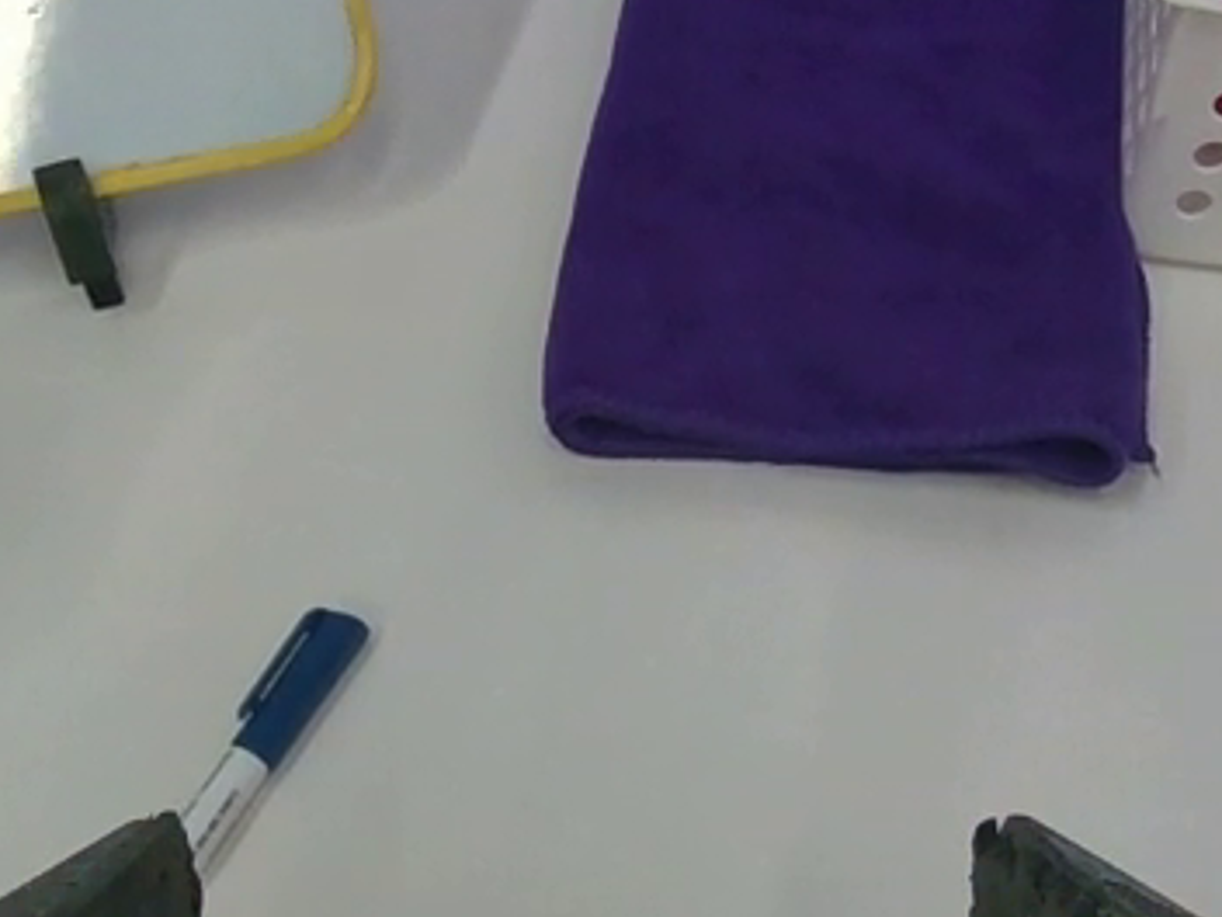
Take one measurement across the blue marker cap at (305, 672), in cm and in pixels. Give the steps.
True span ≈ 3.9 cm
Edges: (248, 753), (347, 615)
Span in the image = √((347 − 248)² + (753 − 615)²) = 170 px
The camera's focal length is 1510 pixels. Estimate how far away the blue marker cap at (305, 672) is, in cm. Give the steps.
Depth = focal length × true span ÷ span in the image = 1510 × 3.9 ÷ 170 = 34.6 cm
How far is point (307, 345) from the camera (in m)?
0.401
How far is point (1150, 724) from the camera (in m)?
0.330
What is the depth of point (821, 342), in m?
0.376
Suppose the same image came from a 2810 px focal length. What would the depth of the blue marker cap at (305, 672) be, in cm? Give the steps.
Depth = focal length × true span ÷ span in the image = 2810 × 3.9 ÷ 170 = 64.5 cm
